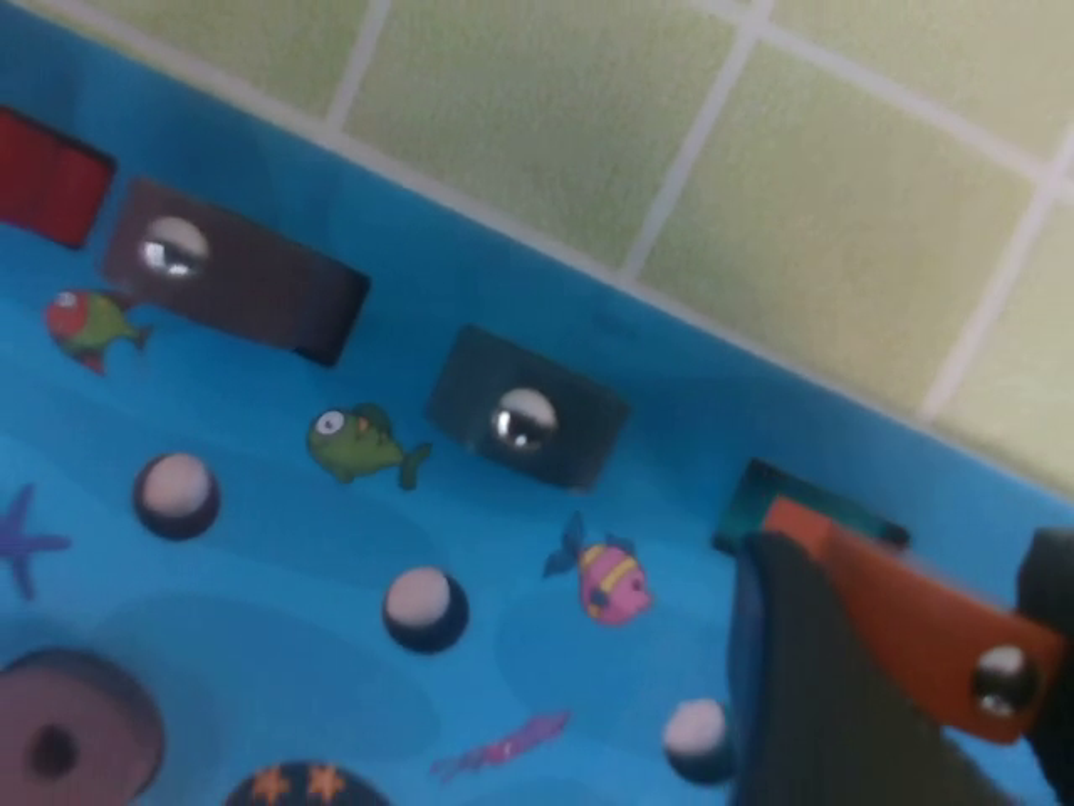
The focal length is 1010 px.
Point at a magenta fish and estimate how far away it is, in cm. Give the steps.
Location: (542, 729)
Endpoints: (441, 776), (570, 716)
Apparent span = sqrt((570 - 441)^2 + (776 - 716)^2) = 142 px
Real span: about 2.0 cm
Depth = focal length * real span / apparent span = 1010 * 2.0 / 142 = 14.2 cm
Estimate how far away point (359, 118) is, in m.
0.15
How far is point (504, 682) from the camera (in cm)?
14.6
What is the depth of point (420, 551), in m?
0.14
